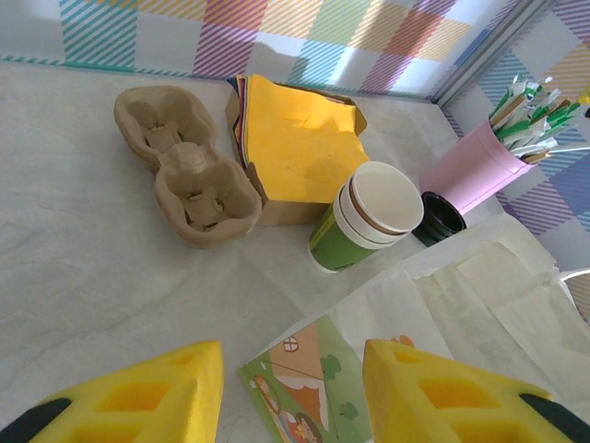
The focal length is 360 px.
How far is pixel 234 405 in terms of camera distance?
0.355m

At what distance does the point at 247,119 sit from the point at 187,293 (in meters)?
0.244

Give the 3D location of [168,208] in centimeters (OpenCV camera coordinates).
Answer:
(-12.4, -1.5, 36.8)

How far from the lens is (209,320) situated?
1.267ft

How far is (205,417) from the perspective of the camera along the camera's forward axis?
76 millimetres

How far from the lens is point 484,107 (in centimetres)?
80.7

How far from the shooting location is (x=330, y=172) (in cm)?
52.2

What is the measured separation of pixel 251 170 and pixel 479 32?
61.7 cm

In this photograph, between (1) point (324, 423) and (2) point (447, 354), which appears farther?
(1) point (324, 423)

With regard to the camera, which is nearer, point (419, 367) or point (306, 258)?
point (419, 367)

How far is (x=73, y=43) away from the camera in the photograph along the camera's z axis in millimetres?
477

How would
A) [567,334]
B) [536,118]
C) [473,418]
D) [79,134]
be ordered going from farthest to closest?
1. [536,118]
2. [79,134]
3. [567,334]
4. [473,418]

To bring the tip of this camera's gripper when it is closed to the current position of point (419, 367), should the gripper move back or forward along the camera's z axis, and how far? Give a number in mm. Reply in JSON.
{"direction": "back", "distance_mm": 20}

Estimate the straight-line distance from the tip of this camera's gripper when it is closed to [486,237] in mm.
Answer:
196

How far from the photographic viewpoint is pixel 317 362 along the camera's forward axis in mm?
247

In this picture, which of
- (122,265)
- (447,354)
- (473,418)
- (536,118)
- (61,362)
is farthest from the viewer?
(536,118)

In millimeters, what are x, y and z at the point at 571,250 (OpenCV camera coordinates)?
(543, 54, 691)

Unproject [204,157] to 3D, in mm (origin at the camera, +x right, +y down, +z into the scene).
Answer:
(-99, -75, 418)

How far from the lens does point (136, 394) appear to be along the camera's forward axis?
0.233 feet

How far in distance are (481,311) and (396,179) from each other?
0.583 feet

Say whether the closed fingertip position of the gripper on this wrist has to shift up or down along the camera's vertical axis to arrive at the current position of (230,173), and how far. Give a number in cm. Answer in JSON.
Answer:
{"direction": "up", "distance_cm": 9.2}

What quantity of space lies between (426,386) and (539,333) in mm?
230

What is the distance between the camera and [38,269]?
1.133 feet

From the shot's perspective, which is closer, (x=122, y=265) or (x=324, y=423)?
(x=324, y=423)

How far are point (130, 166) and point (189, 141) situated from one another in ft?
0.255

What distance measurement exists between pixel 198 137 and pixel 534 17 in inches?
27.79

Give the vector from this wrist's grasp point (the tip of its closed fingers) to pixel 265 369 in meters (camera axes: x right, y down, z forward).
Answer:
(-0.022, 0.094, 0.225)
